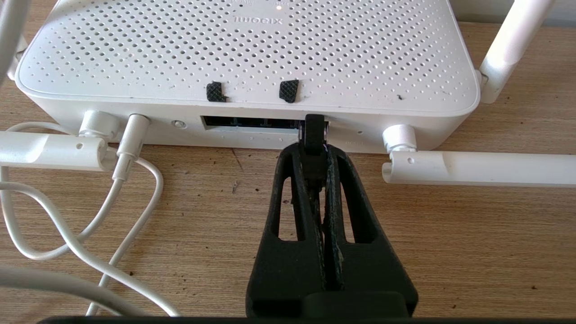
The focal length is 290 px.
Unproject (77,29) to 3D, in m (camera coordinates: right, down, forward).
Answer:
(-0.098, -0.064, 0.135)

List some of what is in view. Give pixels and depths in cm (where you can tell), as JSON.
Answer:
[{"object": "router", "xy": [252, 58], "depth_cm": 12.7}, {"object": "ethernet cable", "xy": [313, 130]}]

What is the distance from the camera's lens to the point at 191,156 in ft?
0.493

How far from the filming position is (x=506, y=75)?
0.463 ft

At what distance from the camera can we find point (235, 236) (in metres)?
0.132

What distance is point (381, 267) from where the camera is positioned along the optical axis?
7.4 centimetres

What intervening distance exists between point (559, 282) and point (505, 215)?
1.29 inches

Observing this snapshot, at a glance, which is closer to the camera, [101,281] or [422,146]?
[101,281]

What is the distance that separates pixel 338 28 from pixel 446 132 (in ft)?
0.230

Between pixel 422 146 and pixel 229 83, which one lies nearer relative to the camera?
pixel 229 83

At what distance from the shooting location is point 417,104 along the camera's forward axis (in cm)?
12.3

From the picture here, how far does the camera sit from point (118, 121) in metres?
0.132

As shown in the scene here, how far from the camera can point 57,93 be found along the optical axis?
4.76 inches

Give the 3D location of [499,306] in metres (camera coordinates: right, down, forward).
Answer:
(0.089, 0.059, 0.123)

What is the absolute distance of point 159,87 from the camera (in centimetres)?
12.1

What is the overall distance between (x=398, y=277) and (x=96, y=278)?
12.2 centimetres

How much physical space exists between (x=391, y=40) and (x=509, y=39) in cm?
5.1
